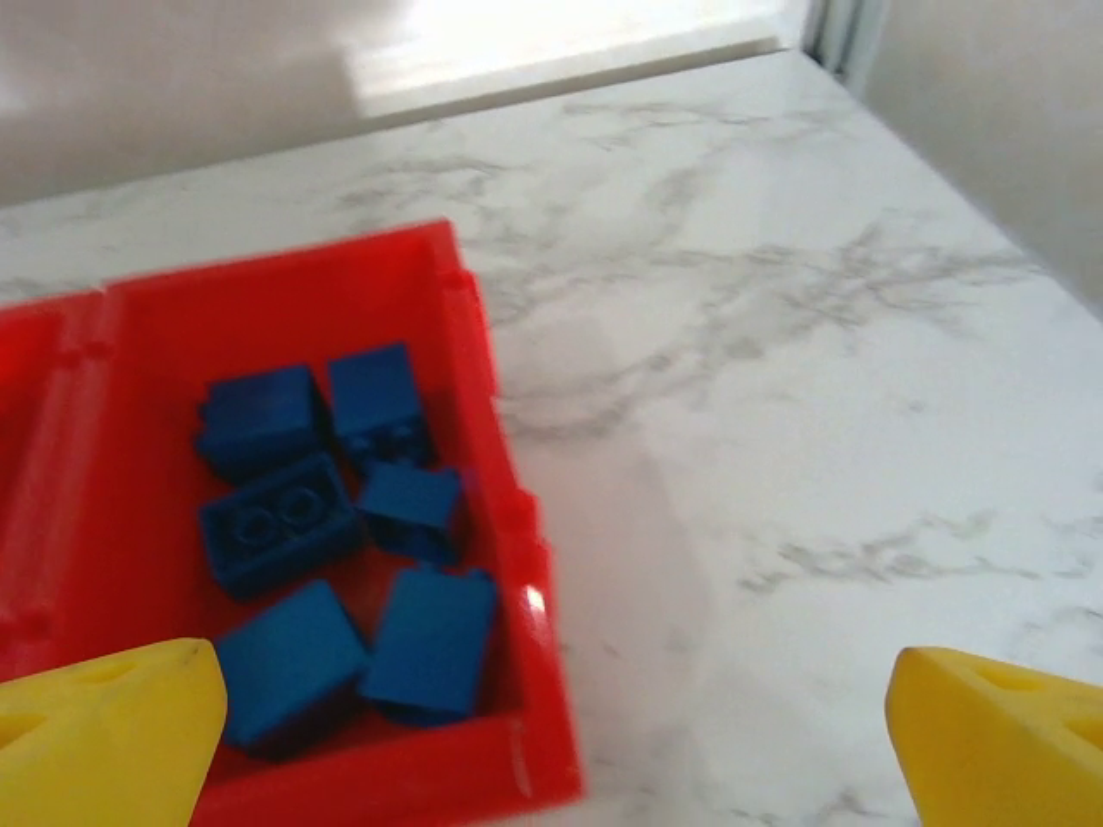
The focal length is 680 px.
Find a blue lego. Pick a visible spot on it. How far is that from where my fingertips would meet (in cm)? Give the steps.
Where the fingertips would meet: pixel (555, 680), depth ≈ 9.3 cm
Blue lego: pixel (293, 664), depth ≈ 19.0 cm
Ahead = object depth - fingertip depth = 19.0 - 9.3 = 9.7 cm
Right of the fingertips ≈ -7.3 cm
Down from the fingertips ≈ 3.3 cm
Total distance = √(ahead² + right² + down²) = √(9.7² + (-7.3)² + 3.3²) = 12.6 cm
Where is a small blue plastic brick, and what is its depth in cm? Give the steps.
Pixel: (285, 524)
Edges: (255, 479), (300, 575)
Apparent size = √((300 - 255)² + (575 - 479)²) = 106 px
Actual size ≈ 3.7 cm
Distance = focal length · actual size / apparent size = 680 · 3.7 / 106 = 23.7 cm
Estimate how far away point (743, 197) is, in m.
0.36
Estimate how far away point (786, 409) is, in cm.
27.8
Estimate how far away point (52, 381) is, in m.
0.20
